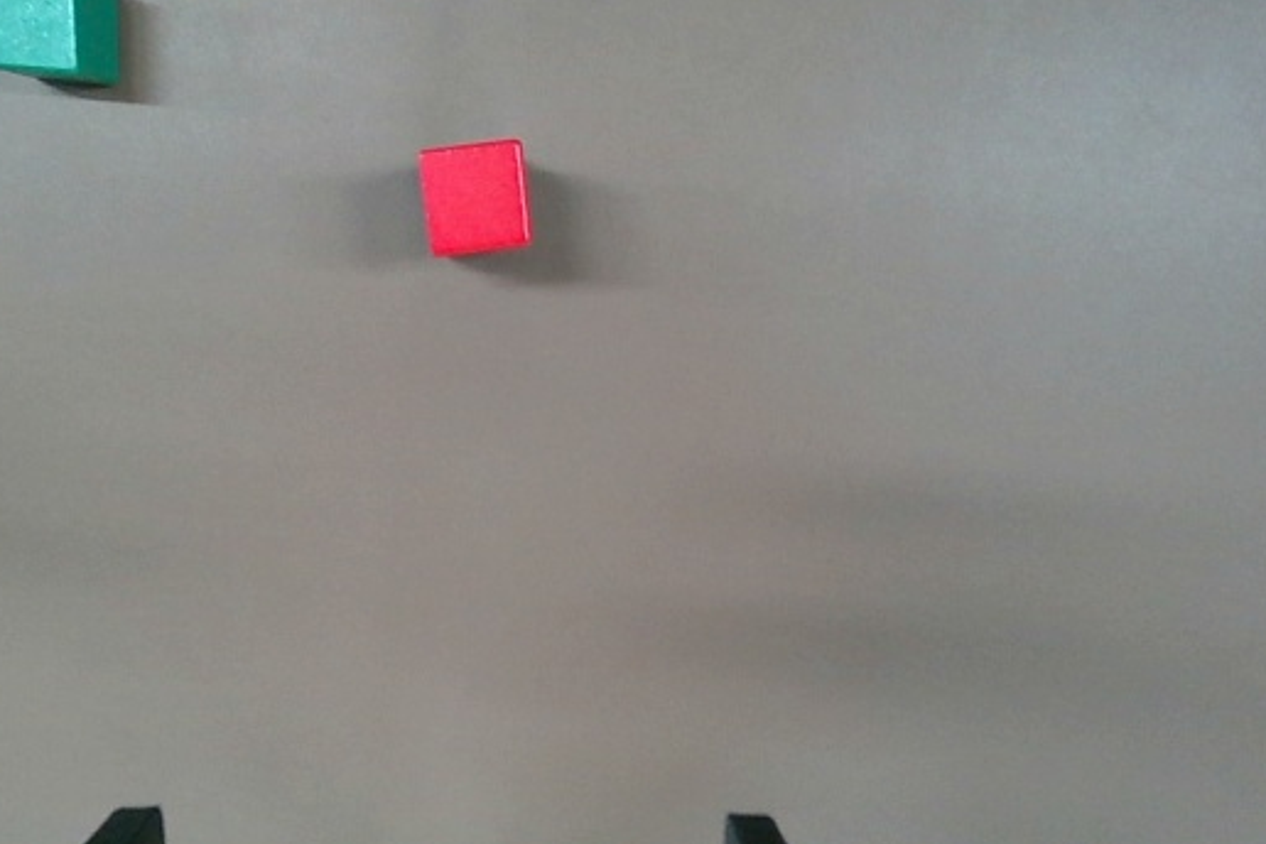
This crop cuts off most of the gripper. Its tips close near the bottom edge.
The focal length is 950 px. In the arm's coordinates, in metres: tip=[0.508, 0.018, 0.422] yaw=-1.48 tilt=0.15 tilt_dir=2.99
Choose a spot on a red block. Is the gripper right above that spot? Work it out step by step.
Red block: at (472, 182)
Spot straight below the gripper: (519, 408)
Error right in the picture ≈ -0.019 m
Error up in the picture ≈ 0.125 m
Picture right, in the arm's axes = (cos(yaw), sin(yaw)) = (cos(-1.48), sin(-1.48)) = (0.091, -0.996)
Picture up, in the arm's axes = (-sin(yaw), cos(yaw)) = (0.996, 0.091)
Move = error right × picture right + error up × picture up = -0.019 × (0.091, -0.996) + 0.125 × (0.996, 0.091) = (0.123, 0.030) m
Goal = tip + move = (0.508, 0.018) + (0.123, 0.030) = (0.631, 0.048) m
Length of the move = √(0.123² + 0.030²) = 0.127 m
Lined up (within 0.02 m)? 0.127 ≥ 0.02, so no
